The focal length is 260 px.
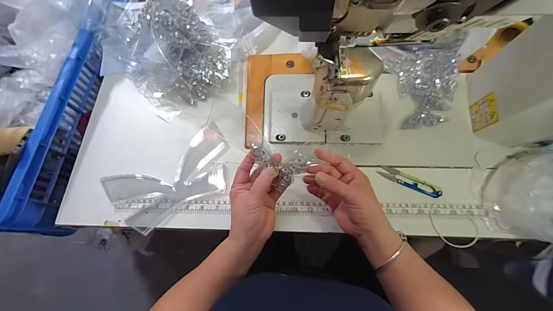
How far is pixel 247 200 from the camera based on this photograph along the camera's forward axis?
360mm

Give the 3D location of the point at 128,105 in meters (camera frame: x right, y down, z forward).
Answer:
(-0.297, -0.101, 0.532)

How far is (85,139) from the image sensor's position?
51.0 cm

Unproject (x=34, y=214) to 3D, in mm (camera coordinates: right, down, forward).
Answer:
(-430, 104, 472)

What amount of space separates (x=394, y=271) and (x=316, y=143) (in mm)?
229

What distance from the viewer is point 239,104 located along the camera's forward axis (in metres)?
0.520

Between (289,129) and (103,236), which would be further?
(103,236)

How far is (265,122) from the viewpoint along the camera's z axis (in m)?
0.490

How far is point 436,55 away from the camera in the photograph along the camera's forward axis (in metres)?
0.487

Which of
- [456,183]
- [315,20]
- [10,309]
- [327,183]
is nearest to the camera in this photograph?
[315,20]

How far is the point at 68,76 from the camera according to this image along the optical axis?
1.655 ft

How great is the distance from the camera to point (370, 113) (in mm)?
479

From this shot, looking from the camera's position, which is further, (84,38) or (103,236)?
(103,236)

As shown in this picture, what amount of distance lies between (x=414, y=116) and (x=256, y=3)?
390 mm

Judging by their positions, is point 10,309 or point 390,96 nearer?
point 390,96

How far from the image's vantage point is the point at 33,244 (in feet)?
3.925

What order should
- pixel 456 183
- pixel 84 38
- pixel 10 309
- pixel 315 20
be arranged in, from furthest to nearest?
pixel 10 309 → pixel 84 38 → pixel 456 183 → pixel 315 20

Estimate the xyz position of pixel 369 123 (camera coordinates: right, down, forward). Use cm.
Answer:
(16.7, -5.8, 47.5)

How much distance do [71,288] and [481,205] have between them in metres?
1.485

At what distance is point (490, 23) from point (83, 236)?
147.9 cm

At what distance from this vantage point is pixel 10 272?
45.84 inches

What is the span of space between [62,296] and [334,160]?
137.9 cm

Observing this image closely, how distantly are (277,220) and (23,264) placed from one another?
1.387 m
